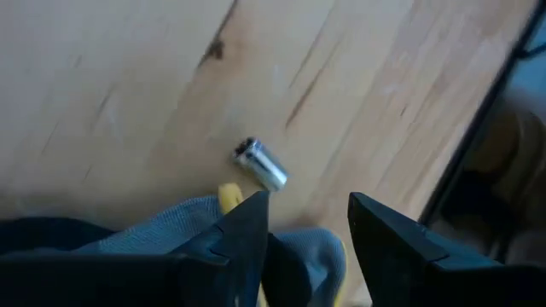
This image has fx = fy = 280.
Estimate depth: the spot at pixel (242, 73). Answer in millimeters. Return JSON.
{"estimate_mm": 135}
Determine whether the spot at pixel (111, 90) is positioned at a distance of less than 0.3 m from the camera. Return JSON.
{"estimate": true}
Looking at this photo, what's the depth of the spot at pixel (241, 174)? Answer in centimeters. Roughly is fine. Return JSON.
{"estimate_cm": 15}
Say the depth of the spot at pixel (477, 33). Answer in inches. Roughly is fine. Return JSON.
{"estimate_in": 8}
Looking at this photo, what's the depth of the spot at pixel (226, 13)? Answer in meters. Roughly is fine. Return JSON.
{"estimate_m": 0.13}
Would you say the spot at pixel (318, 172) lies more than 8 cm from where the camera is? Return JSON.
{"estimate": true}
